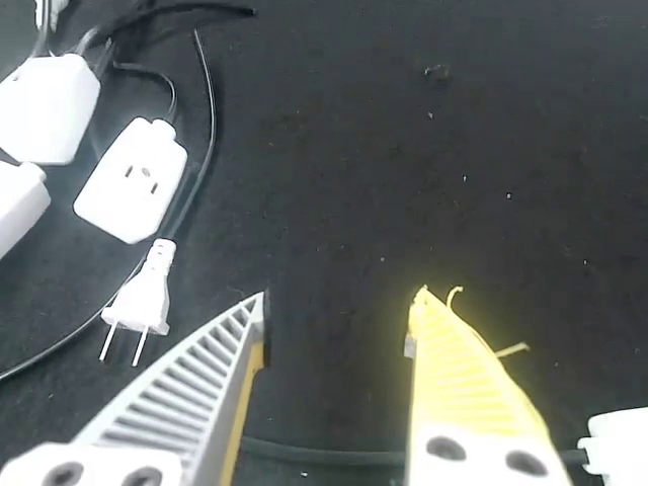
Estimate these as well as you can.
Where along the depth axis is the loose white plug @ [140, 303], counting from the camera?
17.7 centimetres

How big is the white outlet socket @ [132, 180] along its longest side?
5.9 centimetres

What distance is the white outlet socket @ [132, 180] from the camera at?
19.0 centimetres

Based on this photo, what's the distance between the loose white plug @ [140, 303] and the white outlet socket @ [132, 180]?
5.1 centimetres

